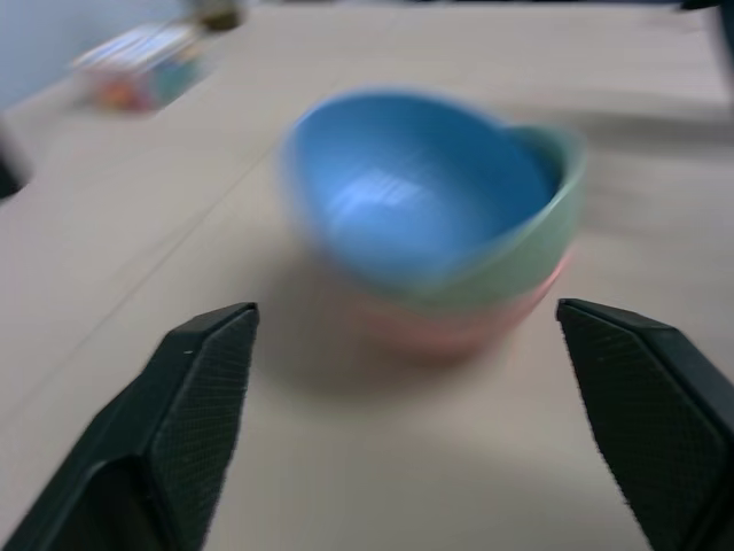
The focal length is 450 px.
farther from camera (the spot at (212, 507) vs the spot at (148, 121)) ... The spot at (148, 121).
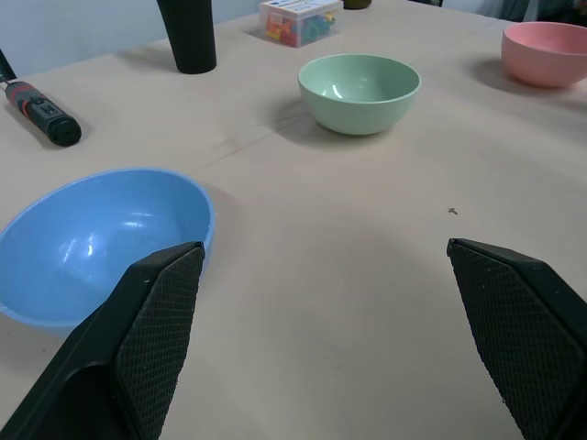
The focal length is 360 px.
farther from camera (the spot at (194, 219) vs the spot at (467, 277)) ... The spot at (194, 219).
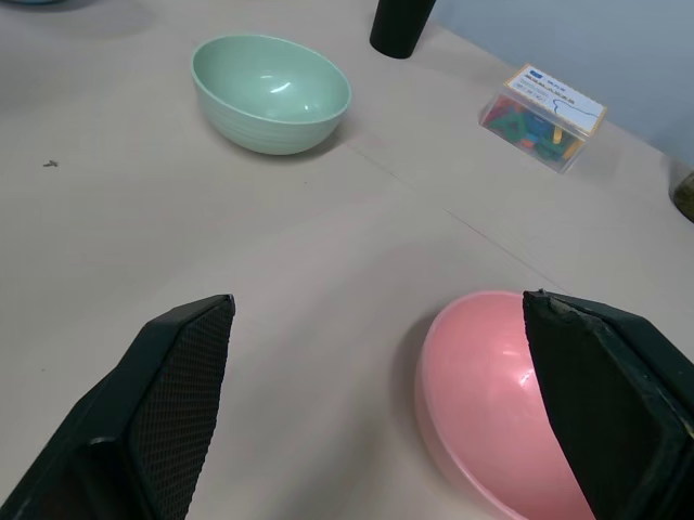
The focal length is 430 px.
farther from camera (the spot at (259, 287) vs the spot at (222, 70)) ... The spot at (222, 70).
